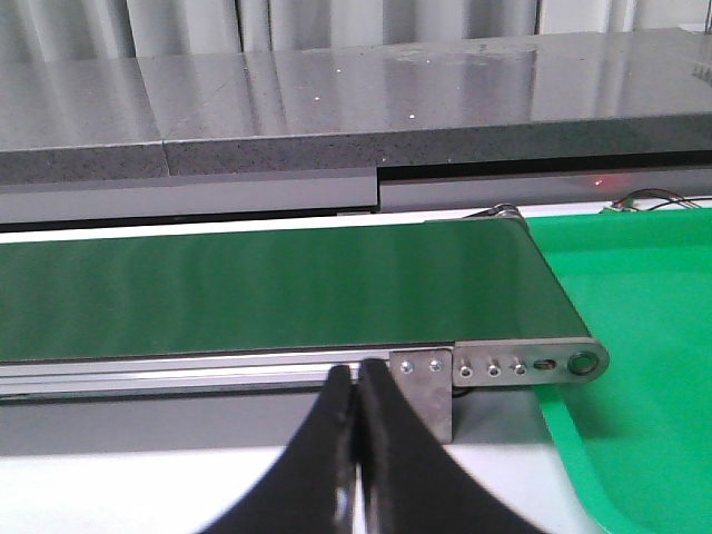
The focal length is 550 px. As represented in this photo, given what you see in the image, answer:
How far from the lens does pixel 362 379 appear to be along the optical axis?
0.338ft

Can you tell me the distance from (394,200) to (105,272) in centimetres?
32.9

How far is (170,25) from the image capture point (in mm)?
1150

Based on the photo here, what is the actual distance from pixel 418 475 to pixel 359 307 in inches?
10.12

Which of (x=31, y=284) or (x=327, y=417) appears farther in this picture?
(x=31, y=284)

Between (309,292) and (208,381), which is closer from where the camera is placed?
(208,381)

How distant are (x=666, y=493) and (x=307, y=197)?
1.431 ft

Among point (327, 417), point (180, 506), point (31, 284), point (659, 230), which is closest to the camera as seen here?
point (327, 417)

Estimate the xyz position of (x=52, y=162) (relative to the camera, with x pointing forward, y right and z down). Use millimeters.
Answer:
(582, -315, -96)

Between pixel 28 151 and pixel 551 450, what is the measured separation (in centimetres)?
56.5

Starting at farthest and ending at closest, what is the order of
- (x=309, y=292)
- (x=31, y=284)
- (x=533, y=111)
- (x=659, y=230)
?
(x=533, y=111), (x=659, y=230), (x=31, y=284), (x=309, y=292)

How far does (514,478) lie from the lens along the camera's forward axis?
302 millimetres

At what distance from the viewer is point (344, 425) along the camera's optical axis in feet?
0.283

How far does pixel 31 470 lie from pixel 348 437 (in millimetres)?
323

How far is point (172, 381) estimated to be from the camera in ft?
1.000

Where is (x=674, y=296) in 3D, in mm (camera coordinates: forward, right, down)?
(435, 254, 33)

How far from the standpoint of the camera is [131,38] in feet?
3.802

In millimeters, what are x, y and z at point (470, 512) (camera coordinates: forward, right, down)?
(64, 14, 30)

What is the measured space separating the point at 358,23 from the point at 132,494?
3.385ft

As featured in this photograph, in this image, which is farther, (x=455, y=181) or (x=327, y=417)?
(x=455, y=181)

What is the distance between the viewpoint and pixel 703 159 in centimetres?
60.0

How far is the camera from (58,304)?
35.2 cm

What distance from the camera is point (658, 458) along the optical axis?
30.2cm
